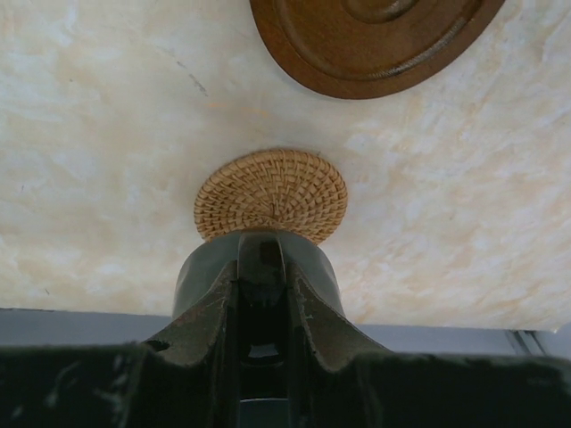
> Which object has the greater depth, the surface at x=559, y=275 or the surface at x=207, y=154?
The surface at x=559, y=275
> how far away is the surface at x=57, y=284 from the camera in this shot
10.6 inches
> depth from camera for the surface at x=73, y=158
7.7 inches
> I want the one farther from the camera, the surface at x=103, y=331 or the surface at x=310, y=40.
The surface at x=103, y=331
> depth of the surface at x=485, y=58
7.7 inches
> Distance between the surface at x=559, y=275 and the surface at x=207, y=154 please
15.6 inches
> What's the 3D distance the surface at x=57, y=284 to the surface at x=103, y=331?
3.1 inches
